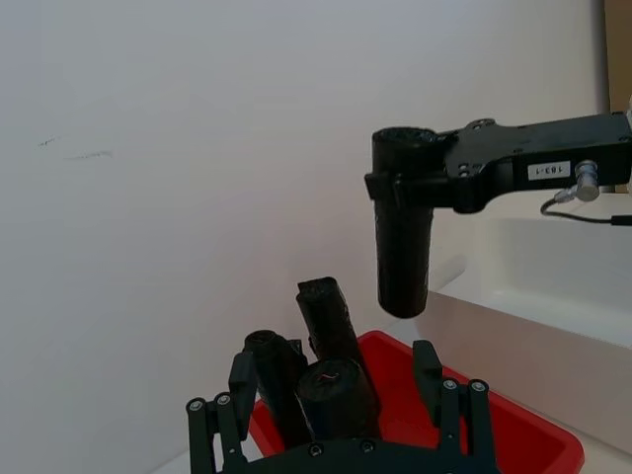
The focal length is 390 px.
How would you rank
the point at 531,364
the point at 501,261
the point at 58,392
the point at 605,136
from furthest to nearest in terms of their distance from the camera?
the point at 501,261
the point at 58,392
the point at 531,364
the point at 605,136

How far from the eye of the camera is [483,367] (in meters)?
0.401

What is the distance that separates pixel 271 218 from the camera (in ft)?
1.564

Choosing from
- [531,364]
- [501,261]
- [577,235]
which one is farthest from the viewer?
[501,261]

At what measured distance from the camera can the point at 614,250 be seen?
0.431 metres

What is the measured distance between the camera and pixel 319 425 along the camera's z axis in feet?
0.803

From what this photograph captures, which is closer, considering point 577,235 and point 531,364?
point 531,364

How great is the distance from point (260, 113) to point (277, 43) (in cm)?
8.4

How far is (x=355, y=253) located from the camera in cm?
53.9

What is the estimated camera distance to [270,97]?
0.459 metres

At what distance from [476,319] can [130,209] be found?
1.204 ft

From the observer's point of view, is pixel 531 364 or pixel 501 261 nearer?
pixel 531 364

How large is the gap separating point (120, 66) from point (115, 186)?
11.9cm

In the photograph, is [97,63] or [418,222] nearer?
[418,222]

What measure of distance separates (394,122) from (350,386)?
1.316 ft

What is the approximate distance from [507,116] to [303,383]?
588 millimetres

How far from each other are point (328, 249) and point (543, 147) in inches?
13.14

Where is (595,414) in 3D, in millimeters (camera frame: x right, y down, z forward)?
(240, 158, 333)

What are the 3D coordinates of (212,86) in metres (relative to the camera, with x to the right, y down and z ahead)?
(-0.116, -0.160, 0.428)

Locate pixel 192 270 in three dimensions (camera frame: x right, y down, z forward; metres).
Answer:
(-0.142, 0.044, 0.439)

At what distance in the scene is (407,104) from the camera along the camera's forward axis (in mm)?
551

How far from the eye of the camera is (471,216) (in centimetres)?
63.2

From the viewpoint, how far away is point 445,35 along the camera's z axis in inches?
22.28
